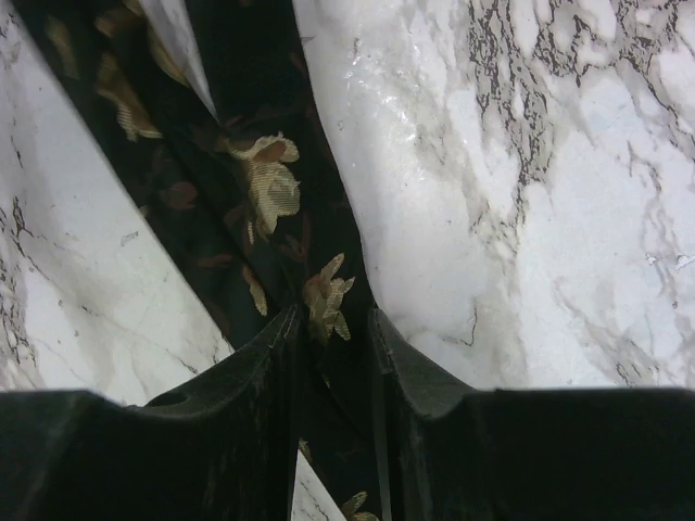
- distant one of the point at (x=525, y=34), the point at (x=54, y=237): point at (x=54, y=237)
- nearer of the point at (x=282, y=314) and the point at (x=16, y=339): point at (x=282, y=314)
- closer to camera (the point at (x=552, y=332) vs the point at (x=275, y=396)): point at (x=275, y=396)
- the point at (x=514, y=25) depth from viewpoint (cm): 14.6
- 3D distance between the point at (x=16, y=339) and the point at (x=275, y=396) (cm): 15.9
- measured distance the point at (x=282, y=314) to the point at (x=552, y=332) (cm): 9.5
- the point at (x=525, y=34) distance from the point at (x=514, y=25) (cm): 0.5
